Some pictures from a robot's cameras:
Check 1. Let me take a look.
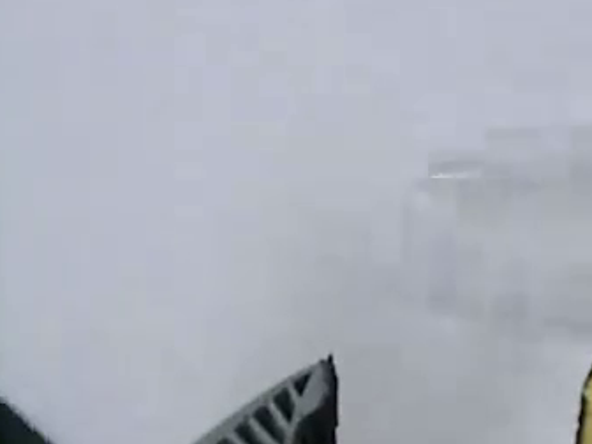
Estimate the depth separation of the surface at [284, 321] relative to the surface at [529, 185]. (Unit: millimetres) 61 mm.
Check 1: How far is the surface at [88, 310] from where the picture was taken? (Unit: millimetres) 301 mm.
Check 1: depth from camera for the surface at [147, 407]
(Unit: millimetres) 295 mm.
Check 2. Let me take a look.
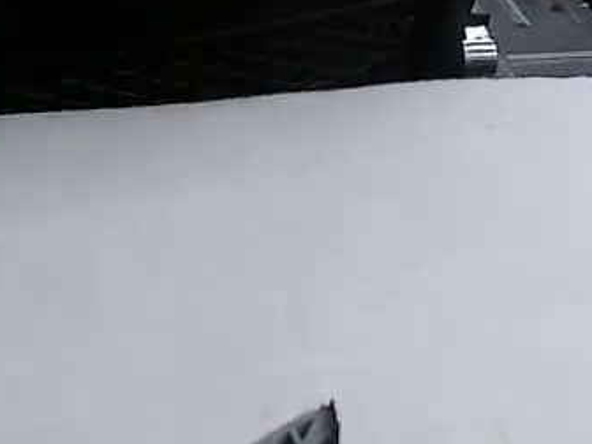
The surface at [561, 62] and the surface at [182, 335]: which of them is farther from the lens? The surface at [561, 62].
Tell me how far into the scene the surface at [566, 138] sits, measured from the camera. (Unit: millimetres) 332 mm.
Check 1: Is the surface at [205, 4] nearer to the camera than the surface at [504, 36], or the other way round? The surface at [504, 36].
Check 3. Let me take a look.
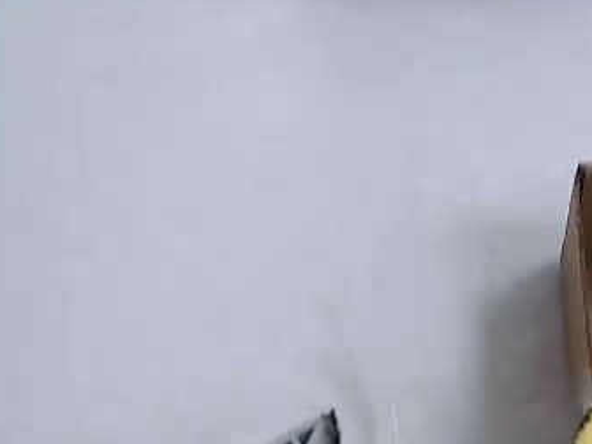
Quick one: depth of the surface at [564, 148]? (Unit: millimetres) 368 mm.
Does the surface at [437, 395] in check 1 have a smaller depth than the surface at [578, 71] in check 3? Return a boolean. True
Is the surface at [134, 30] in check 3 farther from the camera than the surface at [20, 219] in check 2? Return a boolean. True
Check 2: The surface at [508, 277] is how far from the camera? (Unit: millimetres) 274 mm.
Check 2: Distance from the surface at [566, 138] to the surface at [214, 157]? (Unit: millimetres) 148 mm.
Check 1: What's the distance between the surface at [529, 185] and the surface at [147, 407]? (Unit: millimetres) 174 mm.
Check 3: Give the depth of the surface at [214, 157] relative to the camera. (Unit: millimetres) 401 mm.
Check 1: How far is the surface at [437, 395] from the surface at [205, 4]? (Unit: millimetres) 126 mm.
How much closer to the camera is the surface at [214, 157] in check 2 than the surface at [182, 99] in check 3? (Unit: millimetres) 115 mm.
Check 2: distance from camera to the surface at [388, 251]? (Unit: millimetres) 281 mm.
